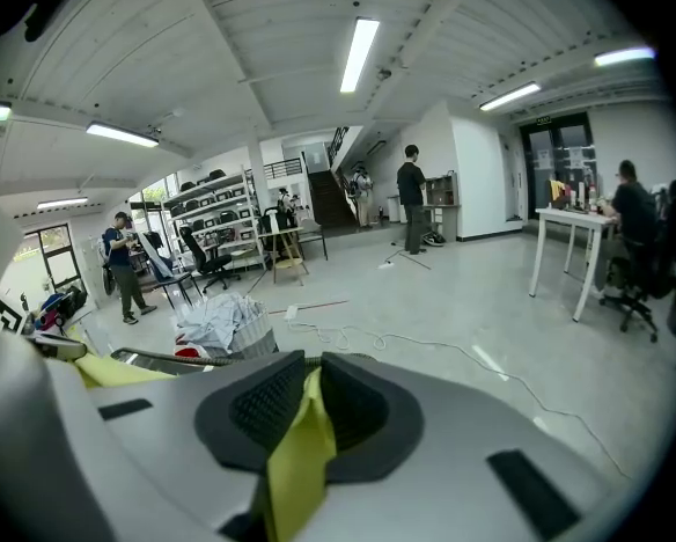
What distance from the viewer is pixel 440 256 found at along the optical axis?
8.127 ft

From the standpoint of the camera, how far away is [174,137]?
1.775 metres

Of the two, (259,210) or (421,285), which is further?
(259,210)

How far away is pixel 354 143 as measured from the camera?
4.003 m

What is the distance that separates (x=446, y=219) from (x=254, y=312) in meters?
3.487

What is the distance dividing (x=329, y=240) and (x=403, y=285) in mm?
2181

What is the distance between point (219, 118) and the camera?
191.9 cm

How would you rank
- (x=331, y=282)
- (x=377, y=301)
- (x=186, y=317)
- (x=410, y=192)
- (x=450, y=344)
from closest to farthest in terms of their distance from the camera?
(x=186, y=317), (x=450, y=344), (x=377, y=301), (x=331, y=282), (x=410, y=192)

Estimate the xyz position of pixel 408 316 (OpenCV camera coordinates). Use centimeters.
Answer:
(54.7, 35.2, 130.6)

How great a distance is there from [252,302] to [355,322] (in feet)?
2.561

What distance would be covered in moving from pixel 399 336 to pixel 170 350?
6.330 feet

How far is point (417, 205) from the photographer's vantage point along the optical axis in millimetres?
2529

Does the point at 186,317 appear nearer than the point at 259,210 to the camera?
Yes

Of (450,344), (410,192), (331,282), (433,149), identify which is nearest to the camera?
(450,344)

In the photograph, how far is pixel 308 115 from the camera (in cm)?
267.6

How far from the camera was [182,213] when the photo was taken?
8.480 feet

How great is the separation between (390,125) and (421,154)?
1.089 meters

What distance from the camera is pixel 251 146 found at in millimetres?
2741

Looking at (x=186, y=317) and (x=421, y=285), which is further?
(x=421, y=285)

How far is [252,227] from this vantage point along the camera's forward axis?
9.398 ft

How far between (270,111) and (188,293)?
11.538 feet

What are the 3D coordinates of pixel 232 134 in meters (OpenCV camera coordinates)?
(-2.038, -2.761, 2.564)

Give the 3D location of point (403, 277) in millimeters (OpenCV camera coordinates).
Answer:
(762, 74, 1996)
